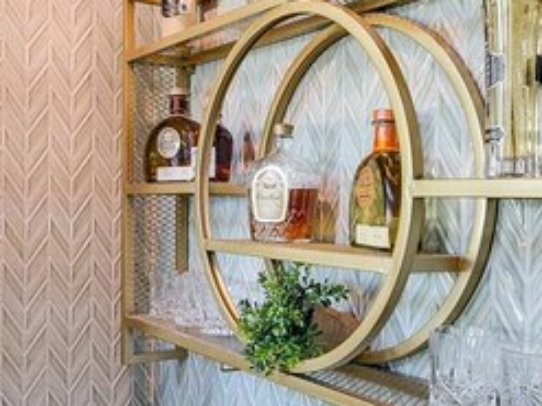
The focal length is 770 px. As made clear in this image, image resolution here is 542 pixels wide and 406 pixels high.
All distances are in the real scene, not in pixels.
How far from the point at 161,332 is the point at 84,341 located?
1.12 ft

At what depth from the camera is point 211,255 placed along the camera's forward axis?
141 centimetres

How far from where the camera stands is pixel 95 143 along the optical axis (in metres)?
1.81

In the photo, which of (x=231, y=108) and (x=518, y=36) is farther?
(x=231, y=108)

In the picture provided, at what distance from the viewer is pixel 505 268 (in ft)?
3.43

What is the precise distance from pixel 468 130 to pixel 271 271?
45 centimetres

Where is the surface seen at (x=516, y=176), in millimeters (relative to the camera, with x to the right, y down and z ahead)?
(287, -31, 914)

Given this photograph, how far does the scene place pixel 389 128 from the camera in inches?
43.0

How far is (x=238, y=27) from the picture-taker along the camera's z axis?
142 centimetres

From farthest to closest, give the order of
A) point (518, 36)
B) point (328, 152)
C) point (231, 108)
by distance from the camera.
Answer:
point (231, 108), point (328, 152), point (518, 36)

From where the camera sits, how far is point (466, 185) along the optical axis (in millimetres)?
915

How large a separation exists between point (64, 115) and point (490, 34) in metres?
1.10

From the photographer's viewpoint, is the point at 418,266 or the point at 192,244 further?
the point at 192,244

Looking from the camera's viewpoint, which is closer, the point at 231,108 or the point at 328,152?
the point at 328,152

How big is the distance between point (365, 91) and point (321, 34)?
134 millimetres

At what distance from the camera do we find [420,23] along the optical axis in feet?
3.85

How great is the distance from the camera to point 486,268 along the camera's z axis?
42.1 inches

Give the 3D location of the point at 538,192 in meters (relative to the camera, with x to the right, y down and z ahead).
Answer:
(0.28, -0.01, 0.82)

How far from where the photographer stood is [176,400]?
181cm

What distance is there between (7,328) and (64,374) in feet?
0.58

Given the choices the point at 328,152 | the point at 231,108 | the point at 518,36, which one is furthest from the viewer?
the point at 231,108

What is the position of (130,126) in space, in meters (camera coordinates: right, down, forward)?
(-0.31, -0.17, 1.69)

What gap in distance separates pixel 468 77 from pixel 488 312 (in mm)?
322
